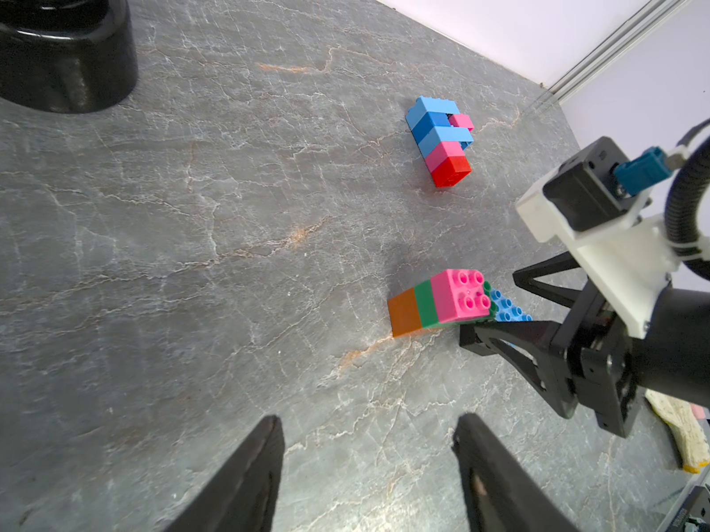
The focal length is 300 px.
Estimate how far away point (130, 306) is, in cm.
17.6
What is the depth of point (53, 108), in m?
0.19
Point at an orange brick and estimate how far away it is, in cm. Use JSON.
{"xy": [401, 305], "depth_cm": 24.9}
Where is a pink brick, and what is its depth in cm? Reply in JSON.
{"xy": [463, 302], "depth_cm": 19.9}
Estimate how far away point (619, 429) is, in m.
0.17
